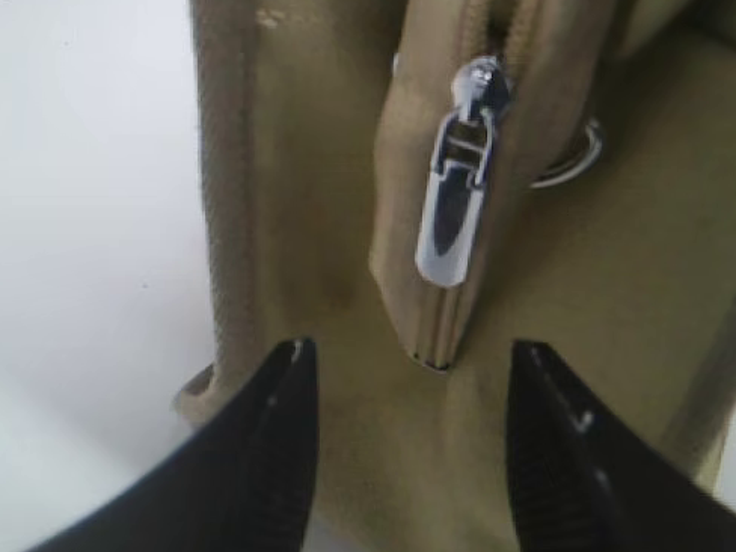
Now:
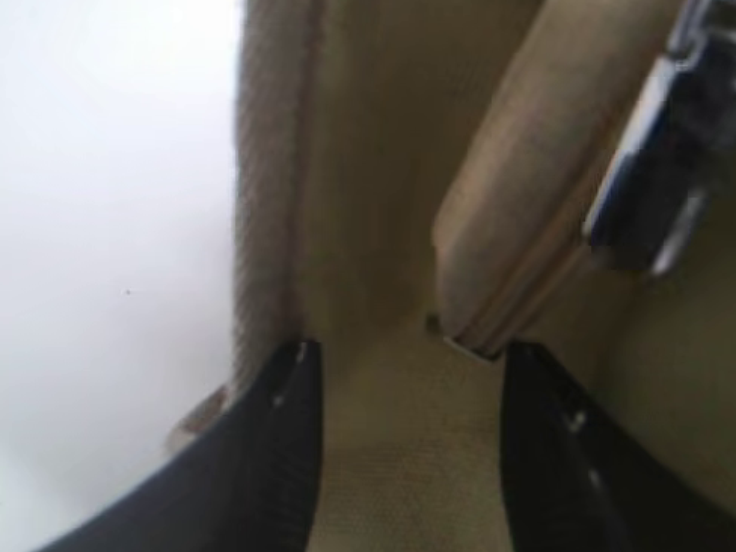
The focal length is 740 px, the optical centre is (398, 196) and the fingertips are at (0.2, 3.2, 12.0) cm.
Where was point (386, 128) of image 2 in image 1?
[307, 183]
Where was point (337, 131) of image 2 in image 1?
[271, 188]
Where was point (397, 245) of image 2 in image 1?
[327, 257]
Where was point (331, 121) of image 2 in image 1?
[266, 182]
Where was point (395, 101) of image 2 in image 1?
[311, 166]
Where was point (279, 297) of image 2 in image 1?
[245, 308]
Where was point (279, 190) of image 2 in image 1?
[237, 237]
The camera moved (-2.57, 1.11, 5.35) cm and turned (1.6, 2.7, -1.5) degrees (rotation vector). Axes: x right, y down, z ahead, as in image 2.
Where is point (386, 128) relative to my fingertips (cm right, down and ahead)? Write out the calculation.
In image 1: (307, 183)
Lens distortion: small
Corrected for the turn = (307, 183) rotated by (-1.6, -2.7, 1.5) degrees = (271, 201)
Disparity in x = 271 − 386 = -115 px
Pixels from centre = 271 − 398 = -127 px
Depth = (focal length × move right − pixels from centre × move ahead) / disparity = (740 × (-2.57) − (-127) × 5.35) / (-115) = (-1901.8 − (-679.45)) / (-115) = -1222.35 / (-115) = 10.6 cm
Right of the camera = (x − centre x) × depth / focal length = (386 − 398) × 10.6 / 740 = -0.2 cm
Down from the camera = (y − centre y) × depth / focal length = (128 − 196) × 10.6 / 740 = -1.0 cm
From the fingertips = (right, down, depth) − fingertips = (-0.2, -1.0, 10.6) − (0.2, 3.2, 12.0) = (-0.4, -4.2, -1.4) cm
If I closed now, would that point be between the fingertips? no
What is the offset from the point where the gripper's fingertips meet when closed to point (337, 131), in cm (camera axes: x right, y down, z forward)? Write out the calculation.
In image 1: (271, 188)
Lens distortion: small
Corrected for the turn = (271, 188) rotated by (-1.6, -2.7, 1.5) degrees = (235, 205)
Disparity in x = 235 − 337 = -102 px
Pixels from centre = 235 − 398 = -163 px
Depth = (focal length × move right − pixels from centre × move ahead) / disparity = (740 × (-2.57) − (-163) × 5.35) / (-102) = (-1901.8 − (-872.05)) / (-102) = -1029.75 / (-102) = 10.1 cm
Right of the camera = (x − centre x) × depth / focal length = (337 − 398) × 10.1 / 740 = -0.8 cm
Down from the camera = (y − centre y) × depth / focal length = (131 − 196) × 10.1 / 740 = -0.9 cm
From the fingertips = (right, down, depth) − fingertips = (-0.8, -0.9, 10.1) − (0.2, 3.2, 12.0) = (-1.0, -4.1, -1.9) cm
If I closed now, would that point be between the fingertips? no
